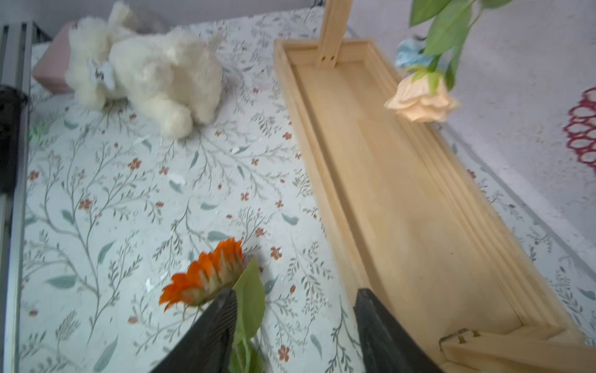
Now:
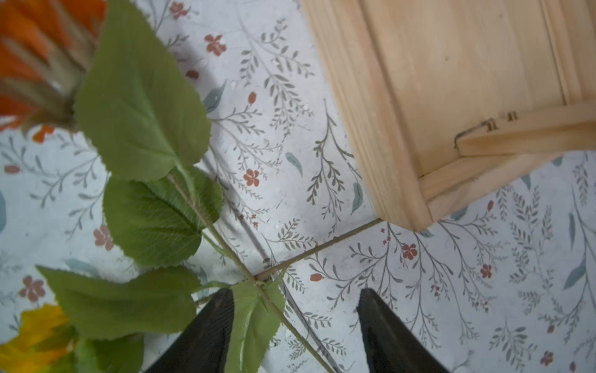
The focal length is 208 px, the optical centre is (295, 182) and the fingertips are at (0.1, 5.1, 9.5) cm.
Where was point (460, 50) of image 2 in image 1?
[430, 274]
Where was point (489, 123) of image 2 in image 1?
[460, 336]
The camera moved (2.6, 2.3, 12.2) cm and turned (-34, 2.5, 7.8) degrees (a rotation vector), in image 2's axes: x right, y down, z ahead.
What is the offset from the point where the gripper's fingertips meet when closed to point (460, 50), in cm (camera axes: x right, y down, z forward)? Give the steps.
Same point in image 1: (430, 274)
Lens distortion: small, but non-square pixels can throw off triangulation
Depth by eye ~ 20.2 cm
Right of the camera ~ 16.1 cm
Down from the camera ~ -12.0 cm
Offset = (right, down, depth) - fingertips = (16.1, -12.0, 20.2) - (0.1, 5.1, 9.5) = (16.0, -17.1, 10.7) cm
Between the fingers? no
